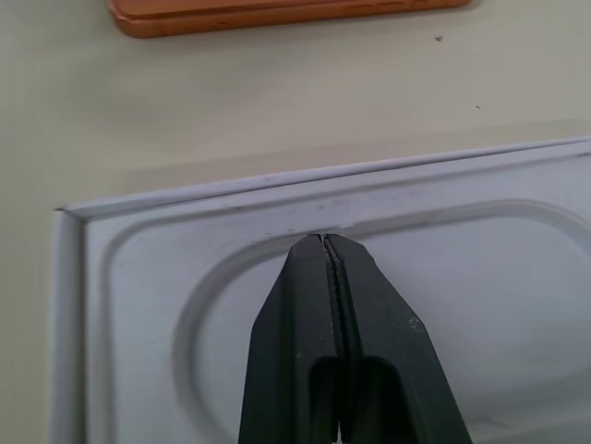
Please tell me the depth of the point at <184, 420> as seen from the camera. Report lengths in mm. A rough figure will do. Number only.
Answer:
83
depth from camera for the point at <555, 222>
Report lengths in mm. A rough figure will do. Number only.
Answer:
116
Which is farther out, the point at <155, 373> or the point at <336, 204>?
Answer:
point at <336, 204>
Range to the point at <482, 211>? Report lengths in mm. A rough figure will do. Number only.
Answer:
114
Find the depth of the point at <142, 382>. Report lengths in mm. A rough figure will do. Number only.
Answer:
86
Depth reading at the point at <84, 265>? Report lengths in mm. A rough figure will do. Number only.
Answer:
96
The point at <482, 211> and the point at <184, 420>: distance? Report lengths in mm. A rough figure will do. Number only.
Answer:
103
